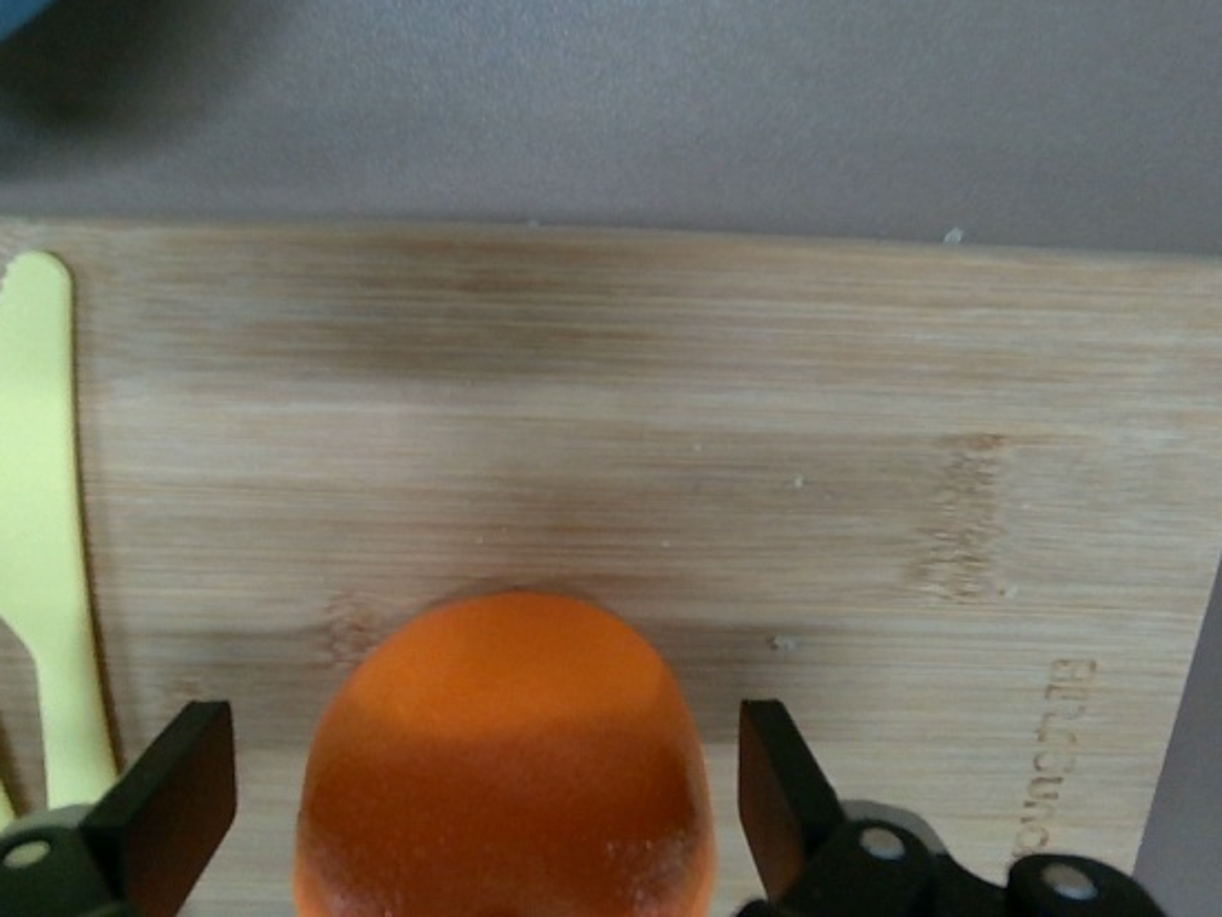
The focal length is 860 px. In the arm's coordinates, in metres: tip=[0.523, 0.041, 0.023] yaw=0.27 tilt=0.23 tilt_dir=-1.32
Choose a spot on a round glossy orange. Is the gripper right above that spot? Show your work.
Round glossy orange: at (503, 763)
Spot straight below the gripper: (493, 670)
Offset right in the picture ≈ 0.005 m
Offset up in the picture ≈ 0.016 m (as if seen from straight overhead; perspective puts the point's pixel below the landing spot)
Picture right, in the arm's axes = (cos(yaw), sin(yaw)) = (cos(0.27), sin(0.27)) = (0.964, 0.267)
Picture up, in the arm's axes = (-sin(yaw), cos(yaw)) = (-0.267, 0.964)
Move = offset right × picture right + offset up × picture up = 0.005 × (0.964, 0.267) + 0.016 × (-0.267, 0.964) = (0.001, 0.017) m
Goal = tip + move = (0.523, 0.041) + (0.001, 0.017) = (0.524, 0.058) m
Length of the move = √(0.001² + 0.017²) = 0.017 m
Lined up (within 0.02 m)? 0.017 < 0.02, so yes
